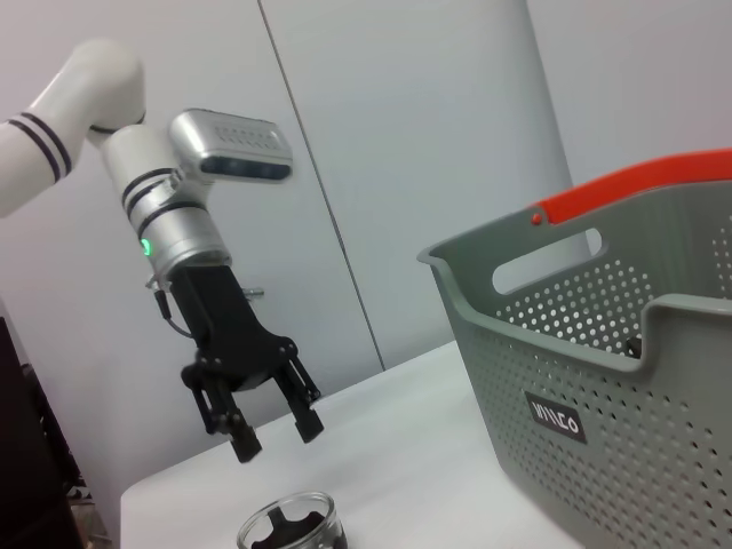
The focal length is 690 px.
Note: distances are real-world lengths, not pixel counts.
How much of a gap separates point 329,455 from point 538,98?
1.843 feet

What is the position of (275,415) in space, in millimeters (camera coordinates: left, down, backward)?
(129, 183, -916)

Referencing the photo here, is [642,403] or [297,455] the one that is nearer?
[642,403]

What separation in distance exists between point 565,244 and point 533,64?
0.253 m

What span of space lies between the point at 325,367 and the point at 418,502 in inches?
14.89

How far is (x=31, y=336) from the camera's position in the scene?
824mm

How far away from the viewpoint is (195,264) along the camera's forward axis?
21.94 inches

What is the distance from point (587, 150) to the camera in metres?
0.874

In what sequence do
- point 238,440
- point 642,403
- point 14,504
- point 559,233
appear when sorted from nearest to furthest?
point 642,403 < point 238,440 < point 559,233 < point 14,504

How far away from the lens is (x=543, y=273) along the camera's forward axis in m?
0.987

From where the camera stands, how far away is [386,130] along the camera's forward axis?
91.0 centimetres

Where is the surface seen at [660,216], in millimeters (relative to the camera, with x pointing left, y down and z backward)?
(-253, -53, -613)

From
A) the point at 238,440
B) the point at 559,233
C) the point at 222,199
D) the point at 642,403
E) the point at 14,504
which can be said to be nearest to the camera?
the point at 642,403

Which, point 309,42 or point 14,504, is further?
point 309,42

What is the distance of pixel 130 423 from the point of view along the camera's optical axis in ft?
2.858

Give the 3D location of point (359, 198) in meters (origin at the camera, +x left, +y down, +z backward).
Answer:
(0.017, -0.104, -0.914)

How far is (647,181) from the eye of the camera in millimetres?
615

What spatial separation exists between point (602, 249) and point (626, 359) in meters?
0.315

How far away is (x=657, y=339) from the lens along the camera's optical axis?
29.6 cm

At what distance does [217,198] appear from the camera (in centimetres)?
86.2

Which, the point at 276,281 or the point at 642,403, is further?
the point at 276,281

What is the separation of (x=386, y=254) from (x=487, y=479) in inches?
16.51

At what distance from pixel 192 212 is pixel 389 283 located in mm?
405
